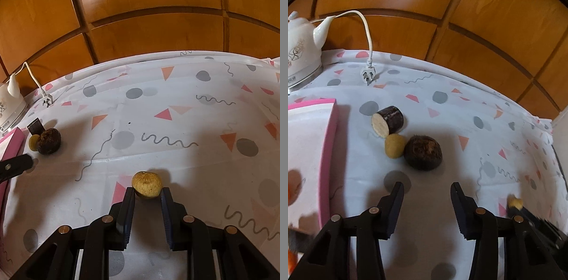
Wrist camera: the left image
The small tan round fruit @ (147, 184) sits 11.2cm from the camera.
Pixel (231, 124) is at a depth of 16.6cm.
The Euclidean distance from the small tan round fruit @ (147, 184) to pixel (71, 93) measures 33.2cm.
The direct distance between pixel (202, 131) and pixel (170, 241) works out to 13.7cm.
